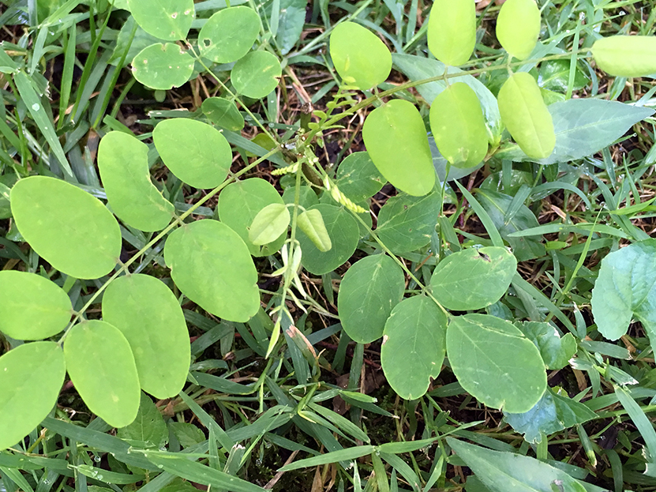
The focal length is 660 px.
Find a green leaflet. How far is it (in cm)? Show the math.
Pixel: (150, 331)
Endpoints: (128, 277), (177, 392)
Span in pixels = sqrt((177 - 128)**2 + (392 - 277)**2) = 125 px
Physical span ~ 3.3 cm
Distance from the camera = focal length * physical span / span in pixels = 660 * 3.3 / 125 = 17.4 cm
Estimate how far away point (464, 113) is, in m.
0.19
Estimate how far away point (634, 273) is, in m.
0.23
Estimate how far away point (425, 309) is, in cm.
20.0
